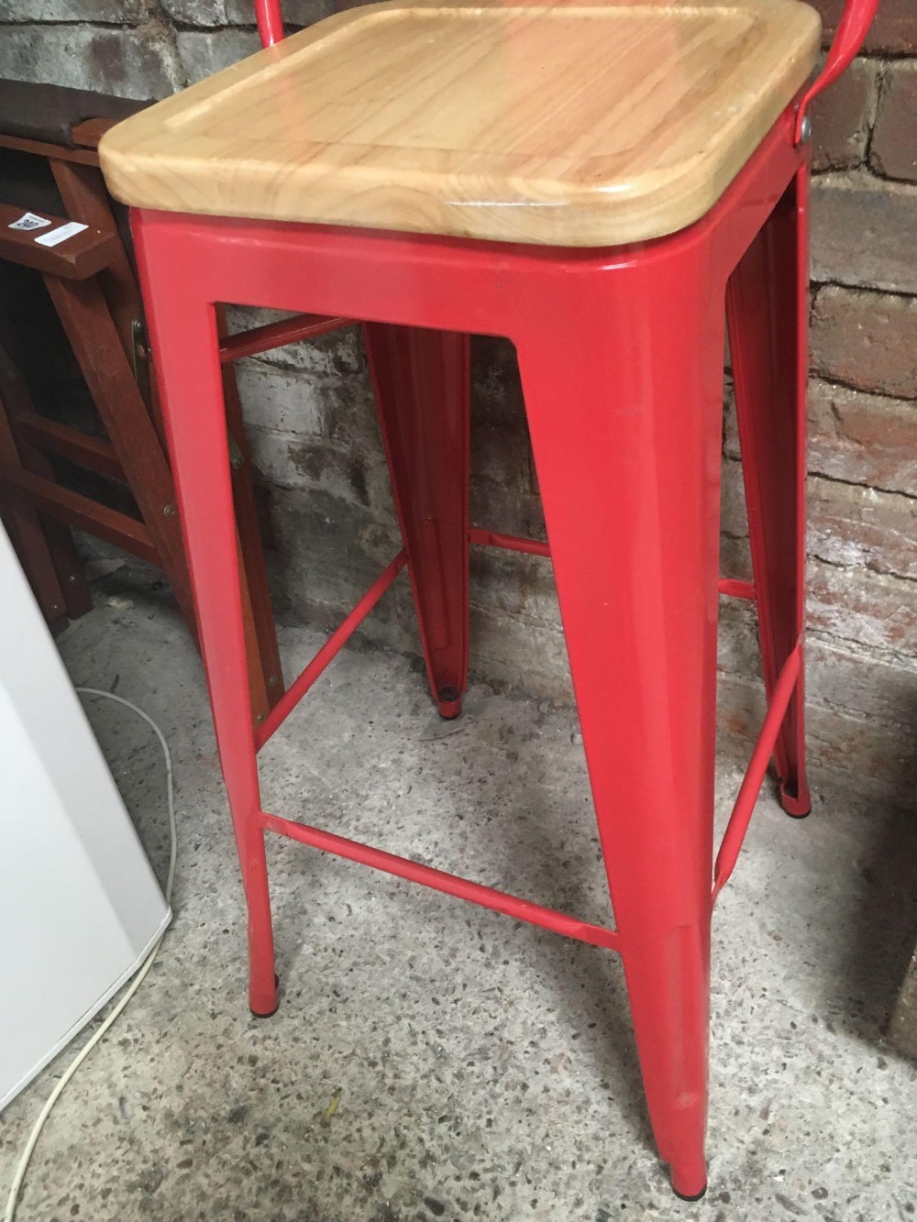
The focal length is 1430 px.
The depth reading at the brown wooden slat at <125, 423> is 1.69 m.
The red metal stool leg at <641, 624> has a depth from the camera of 1.04 m.
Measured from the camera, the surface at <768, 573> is 1.46 m away.
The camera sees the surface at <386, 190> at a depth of 0.95 m.
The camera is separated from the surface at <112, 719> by 1.99 m.
